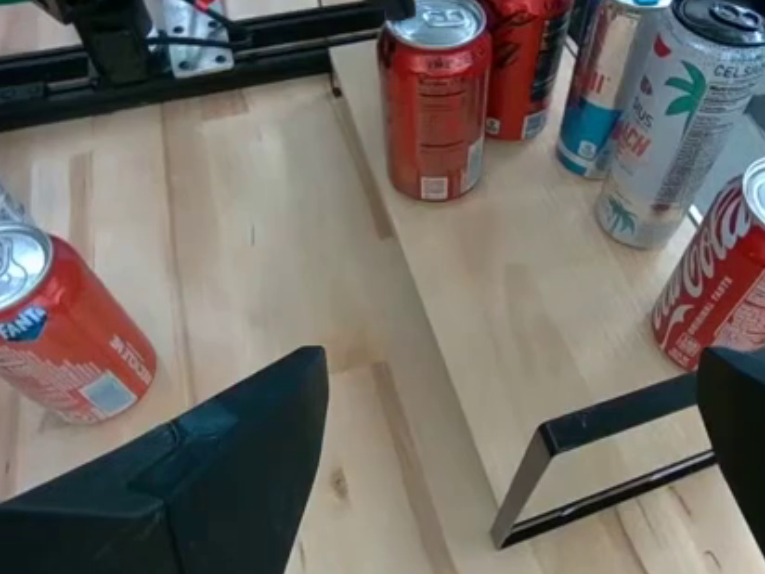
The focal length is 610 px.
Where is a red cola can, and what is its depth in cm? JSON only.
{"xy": [435, 45], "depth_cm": 31.3}
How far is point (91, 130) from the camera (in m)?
0.497
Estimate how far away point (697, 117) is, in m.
0.303
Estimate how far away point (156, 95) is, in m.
0.512
